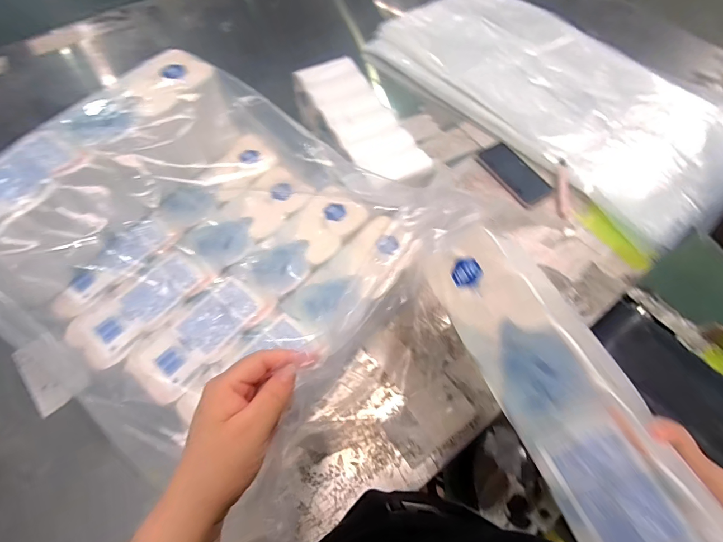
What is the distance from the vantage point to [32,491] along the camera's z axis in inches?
20.03

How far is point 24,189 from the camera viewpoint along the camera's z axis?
41.2cm

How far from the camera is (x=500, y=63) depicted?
938 mm

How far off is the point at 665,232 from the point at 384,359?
1.924 feet

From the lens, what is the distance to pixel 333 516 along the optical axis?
19.10 inches

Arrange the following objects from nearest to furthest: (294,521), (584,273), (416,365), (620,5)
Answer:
1. (294,521)
2. (416,365)
3. (584,273)
4. (620,5)

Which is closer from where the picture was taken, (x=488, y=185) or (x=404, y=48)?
(x=488, y=185)

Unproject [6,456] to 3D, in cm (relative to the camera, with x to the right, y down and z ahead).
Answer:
(-48.5, 25.4, 50.4)

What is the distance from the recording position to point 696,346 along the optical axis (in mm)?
606

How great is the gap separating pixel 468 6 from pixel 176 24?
0.771 m

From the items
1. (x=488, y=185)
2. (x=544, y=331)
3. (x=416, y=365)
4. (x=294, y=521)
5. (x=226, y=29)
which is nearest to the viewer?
(x=544, y=331)

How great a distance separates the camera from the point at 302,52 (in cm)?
91.2

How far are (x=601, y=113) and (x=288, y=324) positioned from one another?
841mm

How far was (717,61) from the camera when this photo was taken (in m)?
0.957

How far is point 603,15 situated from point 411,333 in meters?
1.197

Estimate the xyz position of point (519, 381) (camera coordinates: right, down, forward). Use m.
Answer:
(0.148, 0.105, 0.349)

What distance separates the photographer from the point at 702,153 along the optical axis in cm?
79.7

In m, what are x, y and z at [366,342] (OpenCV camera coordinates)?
(0.008, 0.116, 0.602)

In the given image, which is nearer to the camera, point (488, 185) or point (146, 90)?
point (146, 90)

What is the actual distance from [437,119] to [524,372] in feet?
2.150

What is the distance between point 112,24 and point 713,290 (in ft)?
7.324

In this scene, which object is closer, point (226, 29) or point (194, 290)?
point (194, 290)

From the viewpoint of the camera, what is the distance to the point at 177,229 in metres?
0.543
